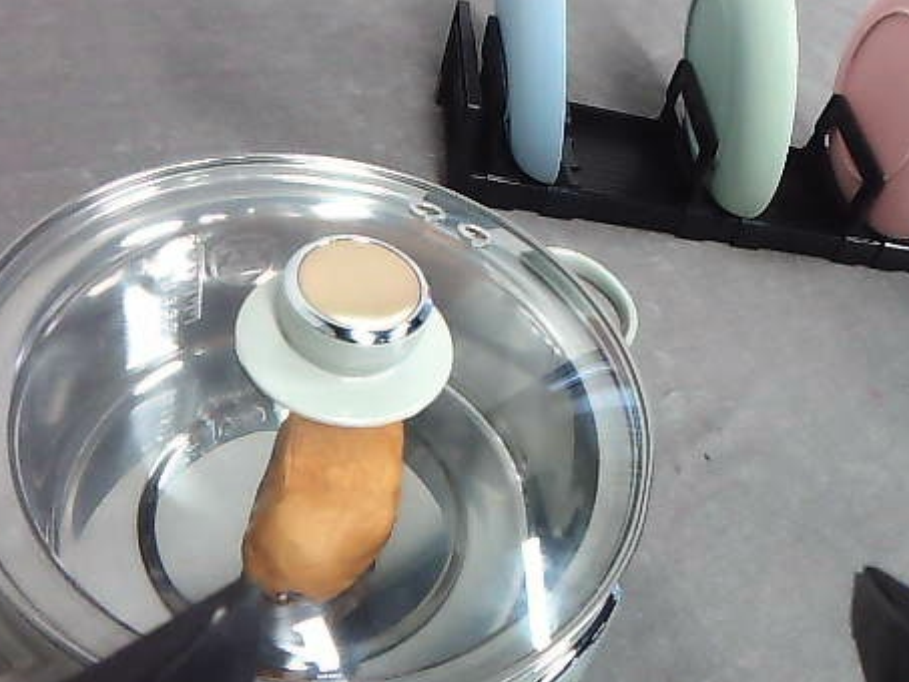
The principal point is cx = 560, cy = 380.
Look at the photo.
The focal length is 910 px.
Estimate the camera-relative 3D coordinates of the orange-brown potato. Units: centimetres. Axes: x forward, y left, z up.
34.1, 8.8, -4.8
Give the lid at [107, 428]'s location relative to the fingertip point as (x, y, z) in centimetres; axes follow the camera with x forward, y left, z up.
25.1, 18.6, 1.0
